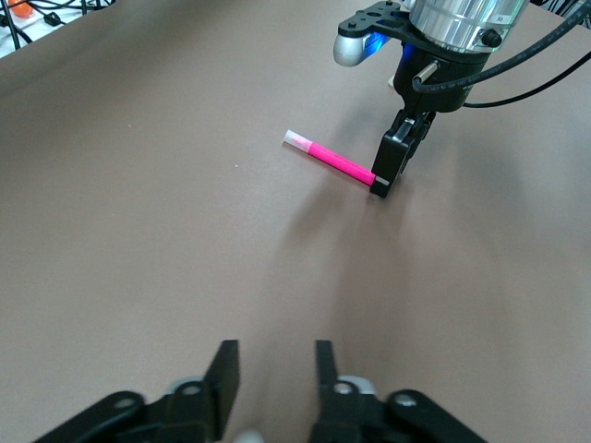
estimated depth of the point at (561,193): 0.54 m
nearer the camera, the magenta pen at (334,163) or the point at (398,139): The point at (398,139)
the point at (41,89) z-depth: 0.41 m
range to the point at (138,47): 0.49 m
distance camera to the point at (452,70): 0.30 m
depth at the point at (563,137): 0.63 m
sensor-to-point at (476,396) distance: 0.34 m
